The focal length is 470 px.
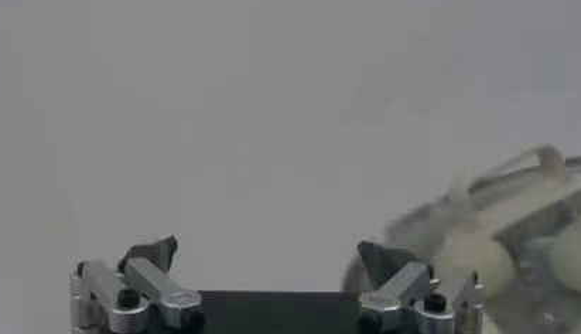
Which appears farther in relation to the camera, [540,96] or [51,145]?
[540,96]

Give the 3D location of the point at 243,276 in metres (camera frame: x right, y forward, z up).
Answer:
(-0.072, 0.712, -0.164)

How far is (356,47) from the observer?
0.672 meters

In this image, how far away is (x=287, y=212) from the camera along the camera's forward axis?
27.72 inches

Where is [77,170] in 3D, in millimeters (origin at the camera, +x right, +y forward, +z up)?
(-316, 663, -6)

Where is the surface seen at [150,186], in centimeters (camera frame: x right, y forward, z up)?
(-20.8, 67.7, -2.8)

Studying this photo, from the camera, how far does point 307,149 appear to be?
2.270 feet

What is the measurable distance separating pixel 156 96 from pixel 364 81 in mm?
304

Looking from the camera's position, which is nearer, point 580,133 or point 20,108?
point 20,108

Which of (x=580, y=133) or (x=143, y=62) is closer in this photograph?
(x=143, y=62)

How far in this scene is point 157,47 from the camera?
0.648 meters

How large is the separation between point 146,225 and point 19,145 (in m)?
0.221

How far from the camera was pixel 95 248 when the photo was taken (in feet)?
2.236

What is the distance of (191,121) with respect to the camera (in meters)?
0.669

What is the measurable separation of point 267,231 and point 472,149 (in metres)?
0.328

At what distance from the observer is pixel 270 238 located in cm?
70.7

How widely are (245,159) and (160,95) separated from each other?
0.508 feet

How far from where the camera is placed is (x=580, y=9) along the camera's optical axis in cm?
68.4

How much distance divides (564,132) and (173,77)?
58.5 cm

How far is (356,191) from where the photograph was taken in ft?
2.329

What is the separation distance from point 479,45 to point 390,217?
28.1 centimetres
